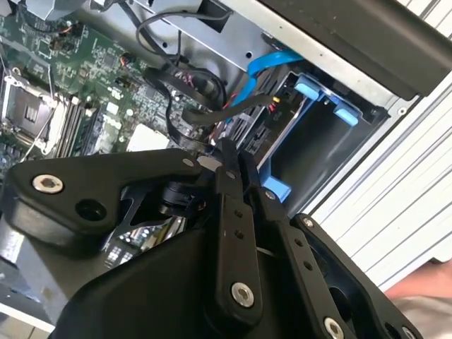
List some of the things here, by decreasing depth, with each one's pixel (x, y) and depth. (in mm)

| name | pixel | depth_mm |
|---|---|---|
| green motherboard | [85, 63] | 335 |
| black power cable | [162, 76] | 329 |

